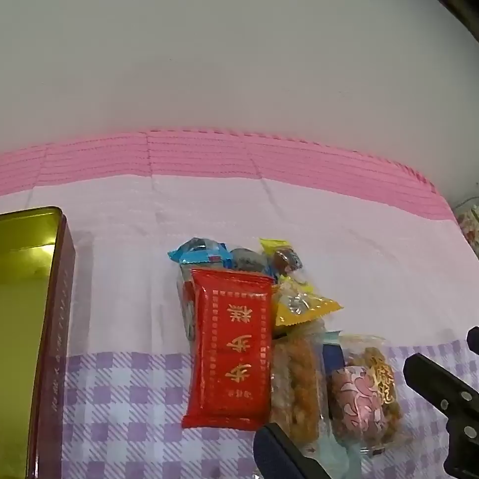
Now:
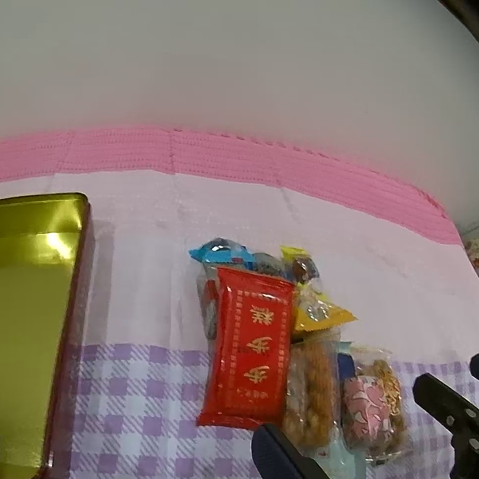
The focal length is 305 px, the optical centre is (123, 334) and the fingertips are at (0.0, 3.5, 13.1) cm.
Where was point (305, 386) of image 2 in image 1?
[289, 381]
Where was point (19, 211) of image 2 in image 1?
[0, 229]
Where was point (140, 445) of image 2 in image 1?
[127, 451]
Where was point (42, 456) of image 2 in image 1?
[29, 466]
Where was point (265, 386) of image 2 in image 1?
[248, 384]
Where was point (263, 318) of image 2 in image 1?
[242, 316]
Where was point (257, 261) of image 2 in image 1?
[236, 258]
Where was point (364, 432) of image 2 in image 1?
[355, 424]
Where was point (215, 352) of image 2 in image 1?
[196, 354]
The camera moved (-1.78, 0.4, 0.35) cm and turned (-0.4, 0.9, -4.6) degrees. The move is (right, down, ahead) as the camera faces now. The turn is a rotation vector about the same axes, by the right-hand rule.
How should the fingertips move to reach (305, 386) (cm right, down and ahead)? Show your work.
Match in image 1: (289, 381)
Lens distortion: too large to triangulate
Estimated depth ~ 17.6 cm
Right of the camera ~ 12.2 cm
Down from the camera ~ 3.4 cm
Offset = (right, down, depth) - fingertips = (12.2, 3.4, 17.6) - (0.0, 3.5, 13.1) = (12.2, -0.1, 4.5) cm
Between the fingers? no
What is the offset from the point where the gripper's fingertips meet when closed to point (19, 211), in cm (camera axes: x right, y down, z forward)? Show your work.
Match in image 1: (0, 229)
Lens distortion: too large to triangulate
Estimated depth ~ 26.4 cm
Right of the camera ~ -10.0 cm
Down from the camera ~ -11.8 cm
Offset = (right, down, depth) - fingertips = (-10.0, -11.8, 26.4) - (0.0, 3.5, 13.1) = (-10.0, -15.3, 13.3) cm
Between the fingers? no
